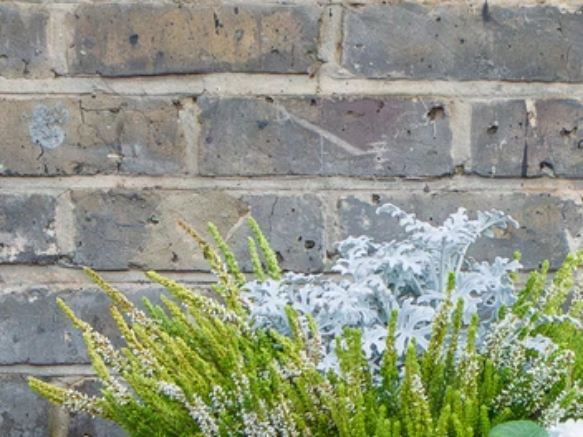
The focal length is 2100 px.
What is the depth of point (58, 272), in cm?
192.6
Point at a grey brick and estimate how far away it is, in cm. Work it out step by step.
Position in the image: (197, 209)
Endpoints: (78, 229), (320, 225)
Span in the image = sqrt((320 - 78)^2 + (229 - 225)^2) = 242 px
Physical span ≈ 22.1 cm
Distance from the camera = focal length * physical span / span in the image = 2100 * 22.1 / 242 = 191.8 cm
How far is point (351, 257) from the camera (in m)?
1.683
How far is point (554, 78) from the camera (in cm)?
191.6
